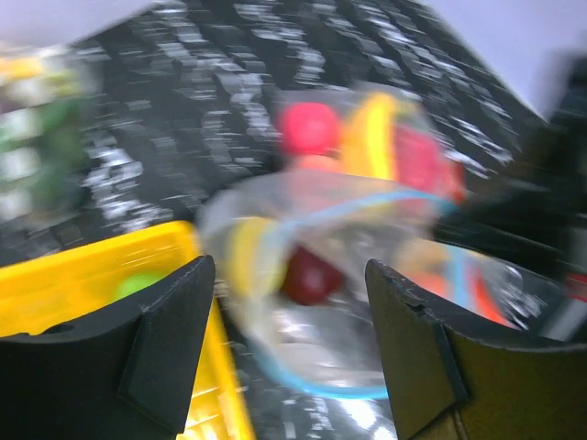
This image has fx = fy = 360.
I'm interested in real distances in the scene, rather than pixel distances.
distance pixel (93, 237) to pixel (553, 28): 73 centimetres
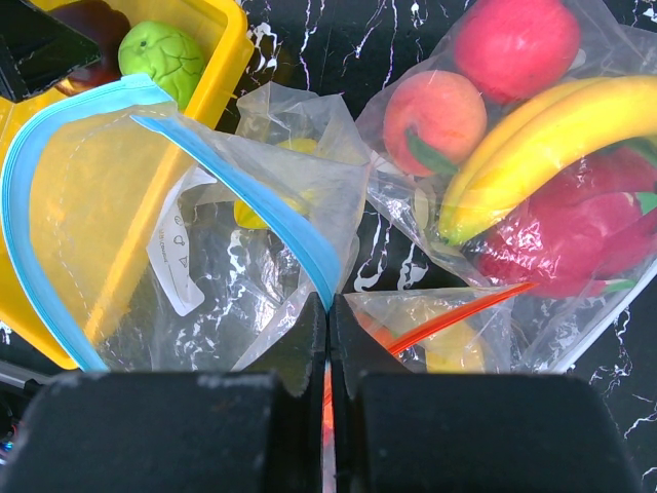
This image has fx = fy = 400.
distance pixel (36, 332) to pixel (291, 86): 35 centimetres
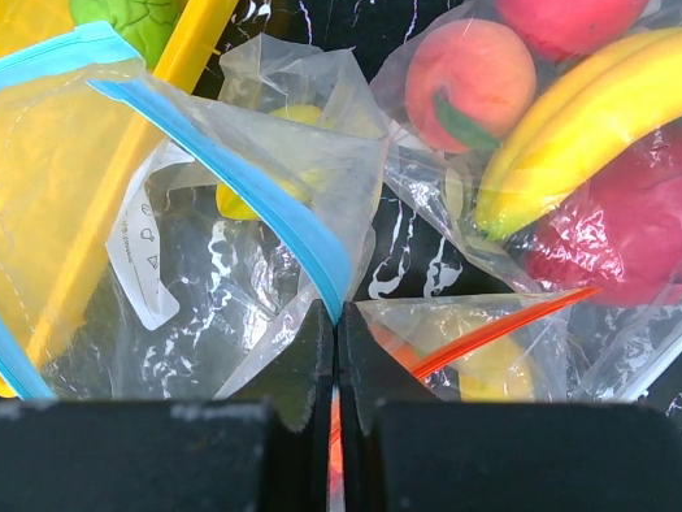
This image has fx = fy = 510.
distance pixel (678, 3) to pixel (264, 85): 24 centimetres
